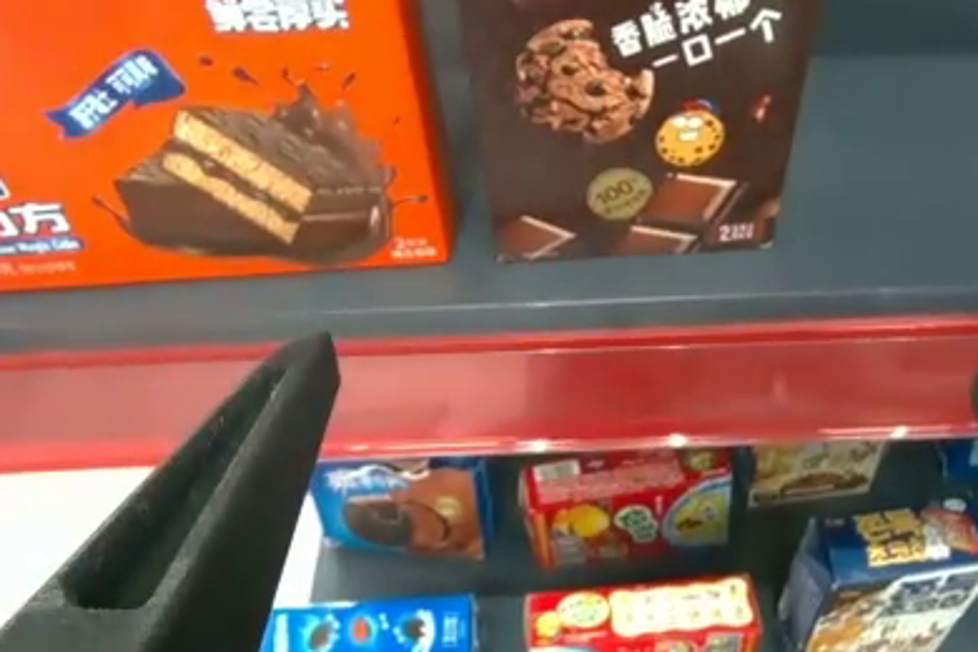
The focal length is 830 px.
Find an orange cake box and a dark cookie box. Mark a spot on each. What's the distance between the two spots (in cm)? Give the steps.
Orange cake box: pixel (116, 119), depth ≈ 18.0 cm
Dark cookie box: pixel (640, 94), depth ≈ 17.6 cm
Gap across the image ≈ 11.5 cm
Depth gap = 18.0 − 17.6 = 0.4 cm
Straight-line distance = √(gap across the image² + depth gap²) = √(11.5² + 0.4²) = 11.5 cm
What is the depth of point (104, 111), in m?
0.178
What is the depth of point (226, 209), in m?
0.198
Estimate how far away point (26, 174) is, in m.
0.189
